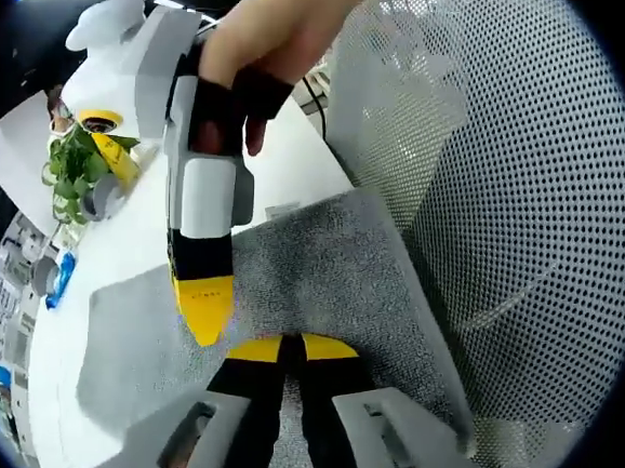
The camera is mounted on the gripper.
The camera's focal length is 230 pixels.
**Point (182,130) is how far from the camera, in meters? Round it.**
about 0.07 meters

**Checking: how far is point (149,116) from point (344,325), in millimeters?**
about 153 millimeters

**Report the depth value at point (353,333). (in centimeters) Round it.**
about 11 centimeters

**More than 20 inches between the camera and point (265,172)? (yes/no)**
no

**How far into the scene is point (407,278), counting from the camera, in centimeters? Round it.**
about 11 centimeters

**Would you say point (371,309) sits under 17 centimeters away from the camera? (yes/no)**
yes

